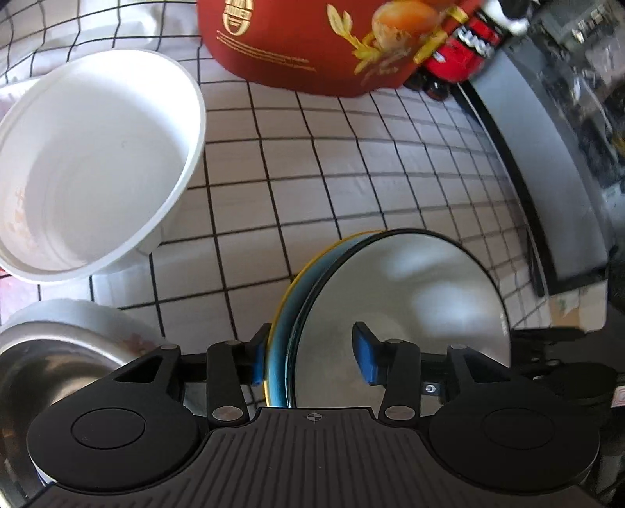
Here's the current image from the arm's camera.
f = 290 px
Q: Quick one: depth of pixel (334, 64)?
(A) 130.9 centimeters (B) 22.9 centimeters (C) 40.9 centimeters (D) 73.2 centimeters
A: (B)
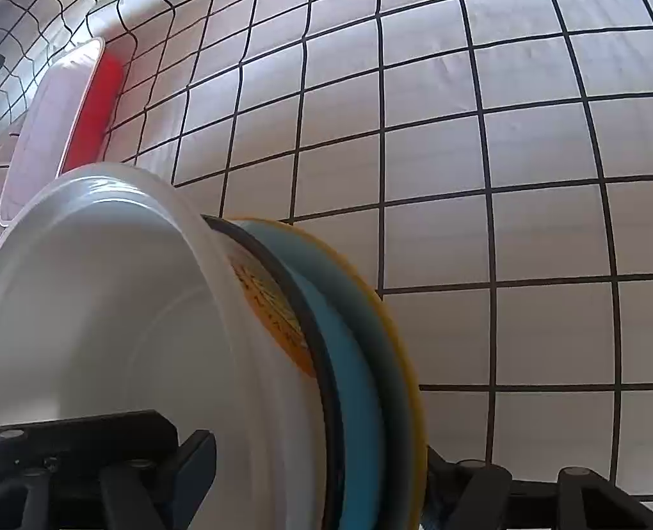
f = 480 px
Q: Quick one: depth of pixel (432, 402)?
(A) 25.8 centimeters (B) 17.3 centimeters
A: (B)
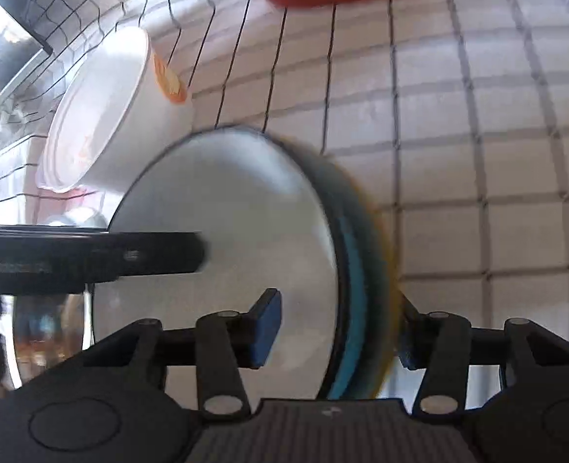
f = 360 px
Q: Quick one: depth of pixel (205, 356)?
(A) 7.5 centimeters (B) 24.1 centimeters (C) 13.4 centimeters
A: (A)
